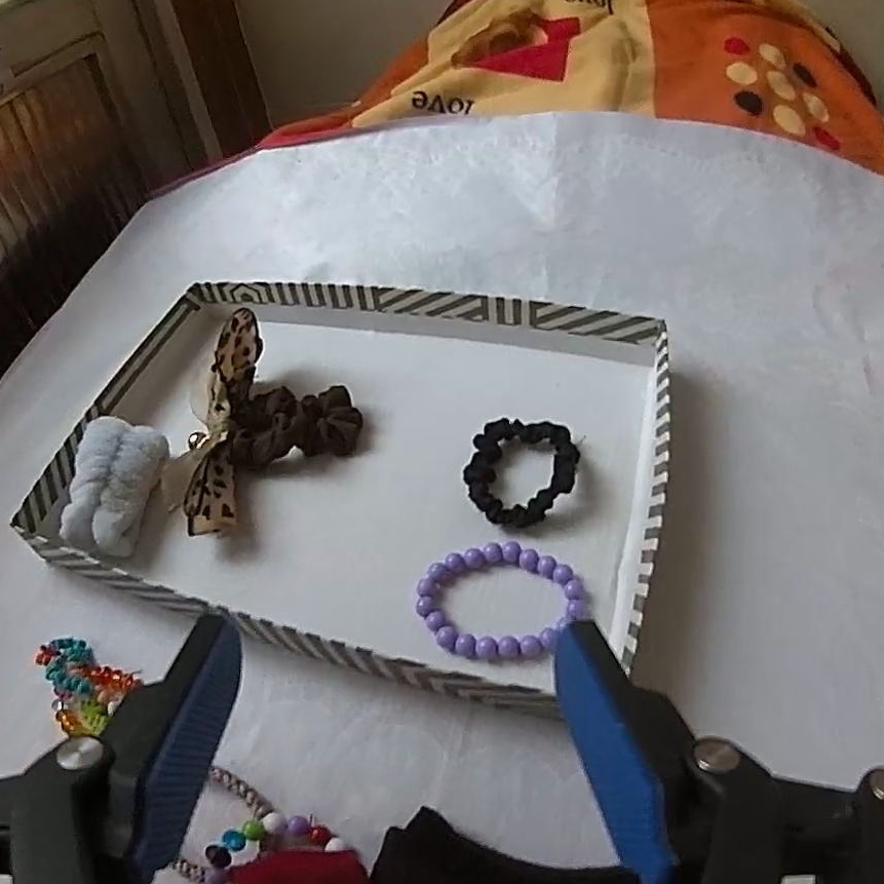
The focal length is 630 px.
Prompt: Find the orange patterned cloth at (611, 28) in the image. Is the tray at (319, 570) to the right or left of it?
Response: left

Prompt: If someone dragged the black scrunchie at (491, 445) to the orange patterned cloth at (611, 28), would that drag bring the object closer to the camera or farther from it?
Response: farther

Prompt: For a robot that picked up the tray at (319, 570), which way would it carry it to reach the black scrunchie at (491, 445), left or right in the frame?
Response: right

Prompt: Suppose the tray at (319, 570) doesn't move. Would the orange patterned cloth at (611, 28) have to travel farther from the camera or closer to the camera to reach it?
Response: closer

